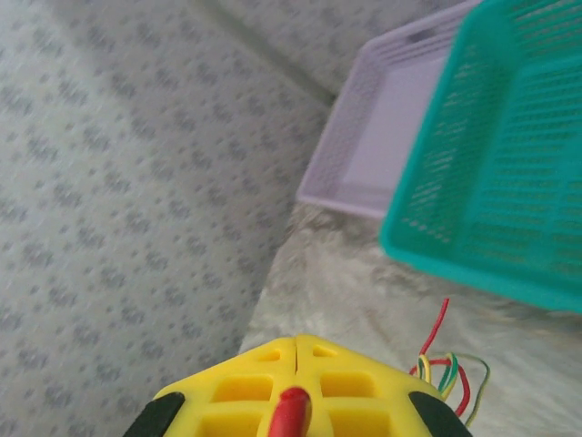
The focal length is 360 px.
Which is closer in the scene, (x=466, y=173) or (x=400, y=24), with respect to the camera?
(x=466, y=173)

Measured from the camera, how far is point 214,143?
77.8 cm

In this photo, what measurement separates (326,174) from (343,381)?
629 mm

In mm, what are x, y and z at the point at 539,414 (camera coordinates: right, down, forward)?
(229, 181, 326)

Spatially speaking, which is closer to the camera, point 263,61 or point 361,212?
point 361,212

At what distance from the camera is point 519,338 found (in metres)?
0.36

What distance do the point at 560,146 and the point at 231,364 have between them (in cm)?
47.1

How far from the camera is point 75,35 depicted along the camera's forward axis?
0.63m

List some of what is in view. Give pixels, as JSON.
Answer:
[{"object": "red wire", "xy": [438, 323]}]

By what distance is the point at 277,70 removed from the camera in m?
0.85

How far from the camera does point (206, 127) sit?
30.21 inches

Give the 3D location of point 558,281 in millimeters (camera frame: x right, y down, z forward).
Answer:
(267, 63, 351)

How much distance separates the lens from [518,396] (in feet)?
1.13

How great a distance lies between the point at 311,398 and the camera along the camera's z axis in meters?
0.06

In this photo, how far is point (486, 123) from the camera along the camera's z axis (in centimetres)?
46.9

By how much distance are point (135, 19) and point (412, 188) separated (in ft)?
2.04

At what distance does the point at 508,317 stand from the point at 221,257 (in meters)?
0.58
